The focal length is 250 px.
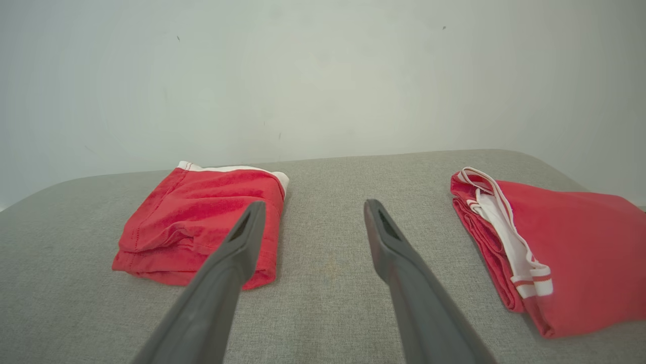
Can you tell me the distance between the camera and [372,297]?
0.691 feet

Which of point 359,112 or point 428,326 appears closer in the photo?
point 428,326

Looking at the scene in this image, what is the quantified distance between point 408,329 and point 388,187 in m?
0.29

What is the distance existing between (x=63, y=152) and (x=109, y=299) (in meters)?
0.77

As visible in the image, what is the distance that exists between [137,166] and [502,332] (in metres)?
0.88

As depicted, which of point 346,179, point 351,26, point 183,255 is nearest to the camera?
point 183,255

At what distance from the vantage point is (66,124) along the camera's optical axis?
2.142ft

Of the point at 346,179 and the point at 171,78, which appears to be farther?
the point at 171,78

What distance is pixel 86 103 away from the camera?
62.1cm

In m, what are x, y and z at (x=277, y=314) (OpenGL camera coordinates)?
(-0.040, -0.095, -0.207)

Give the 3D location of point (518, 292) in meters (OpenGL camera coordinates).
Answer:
(0.150, -0.071, -0.187)

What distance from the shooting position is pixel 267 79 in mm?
572

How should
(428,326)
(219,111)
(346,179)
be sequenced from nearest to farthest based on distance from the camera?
(428,326), (346,179), (219,111)

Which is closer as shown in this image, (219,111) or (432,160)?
(432,160)

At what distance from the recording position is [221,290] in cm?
6.9

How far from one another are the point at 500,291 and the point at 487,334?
41 millimetres

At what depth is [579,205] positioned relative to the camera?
0.23 metres

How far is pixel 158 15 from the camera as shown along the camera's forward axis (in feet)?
1.69

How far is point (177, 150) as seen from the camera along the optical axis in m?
0.68

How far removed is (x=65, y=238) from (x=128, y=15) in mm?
507

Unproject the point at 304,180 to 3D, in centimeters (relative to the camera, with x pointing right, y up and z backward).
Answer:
(-3.2, 3.3, -38.6)

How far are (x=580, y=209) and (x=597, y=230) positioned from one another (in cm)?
2.9

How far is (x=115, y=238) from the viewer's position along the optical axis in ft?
1.00
